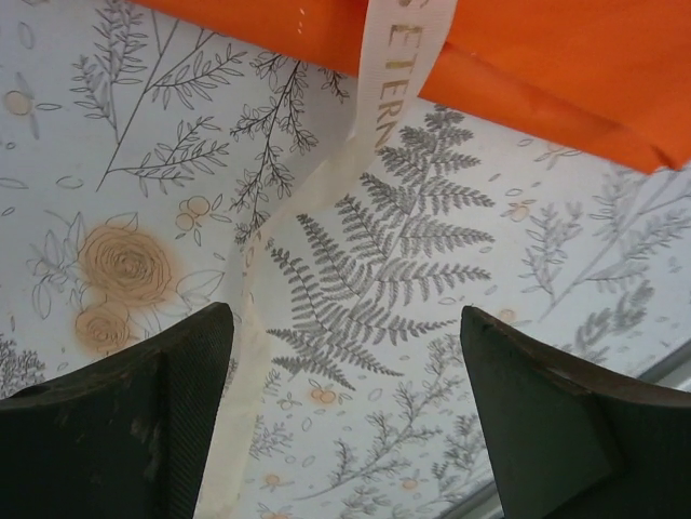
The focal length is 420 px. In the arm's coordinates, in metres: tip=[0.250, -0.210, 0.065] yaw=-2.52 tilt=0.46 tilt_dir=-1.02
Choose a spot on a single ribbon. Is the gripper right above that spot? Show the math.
Single ribbon: at (257, 358)
Spot straight below the gripper: (342, 254)
Offset right in the image ≈ -0.046 m
Offset up in the image ≈ -0.061 m
Image right, in the arm's axes = (cos(yaw), sin(yaw)) = (cos(-2.52), sin(-2.52)) = (-0.813, -0.582)
Image up, in the arm's axes = (-sin(yaw), cos(yaw)) = (0.582, -0.813)
Move = offset right × image right + offset up × image up = -0.046 × (-0.813, -0.582) + (-0.061) × (0.582, -0.813) = (0.002, 0.076) m
Goal = tip + move = (0.250, -0.210) + (0.002, 0.076) = (0.252, -0.134) m
Length of the move = √(0.002² + 0.076²) = 0.076 m
Lined up (within 0.02 m)? 0.076 ≥ 0.02, so no
